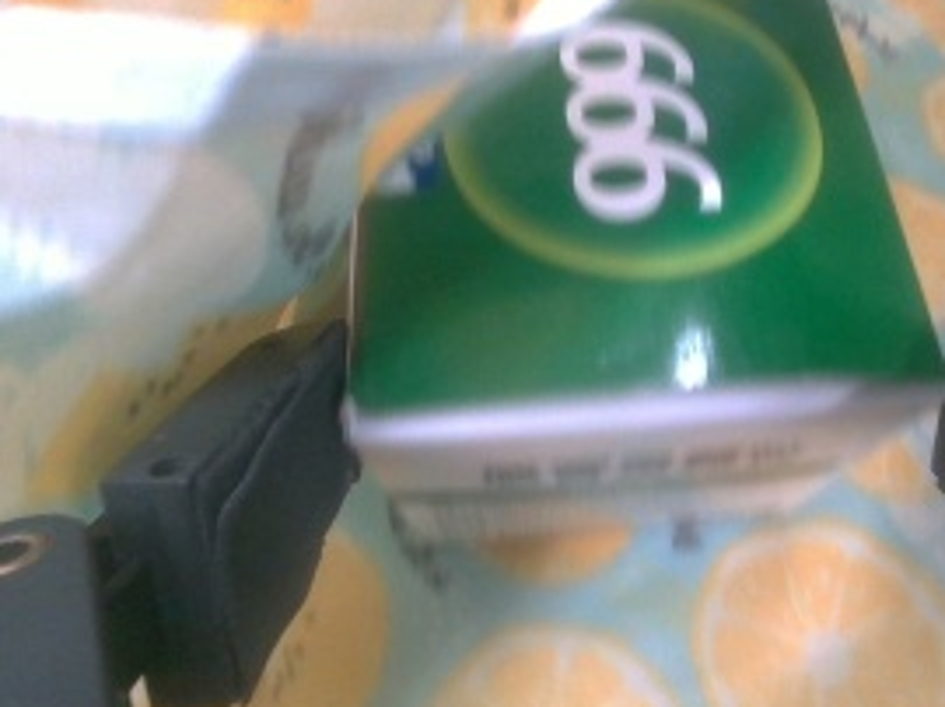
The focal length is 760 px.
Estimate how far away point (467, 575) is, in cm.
14.3
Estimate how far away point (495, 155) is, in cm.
8.8
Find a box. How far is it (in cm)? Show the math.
Position in the image: (642, 337)
Edges: (356, 353), (882, 181)
Size in the image = sqrt((882 - 356)^2 + (353 - 181)^2) = 553 px
Physical size: about 6.2 cm
Depth = focal length * physical size / size in the image = 760 * 6.2 / 553 = 8.5 cm
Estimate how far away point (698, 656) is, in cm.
14.2
